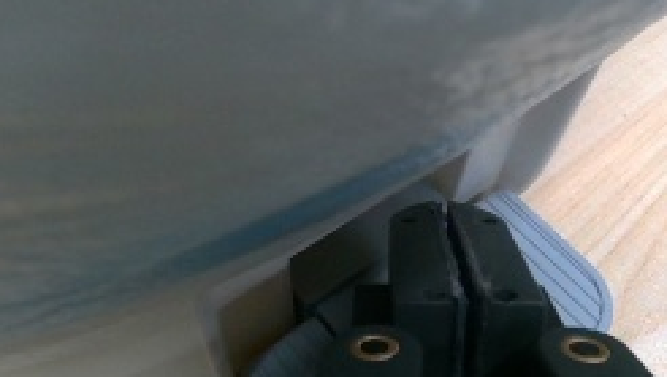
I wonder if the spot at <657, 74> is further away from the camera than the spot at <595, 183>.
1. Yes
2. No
1
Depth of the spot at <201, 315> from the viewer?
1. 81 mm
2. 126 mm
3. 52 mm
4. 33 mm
1
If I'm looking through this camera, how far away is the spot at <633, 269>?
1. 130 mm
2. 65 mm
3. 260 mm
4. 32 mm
1
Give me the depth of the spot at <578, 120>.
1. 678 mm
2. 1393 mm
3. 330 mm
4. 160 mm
4
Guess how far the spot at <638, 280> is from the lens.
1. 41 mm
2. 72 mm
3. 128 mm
3
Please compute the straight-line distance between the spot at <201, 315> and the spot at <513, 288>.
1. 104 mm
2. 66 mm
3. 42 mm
3
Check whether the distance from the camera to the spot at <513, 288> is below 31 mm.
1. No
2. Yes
1
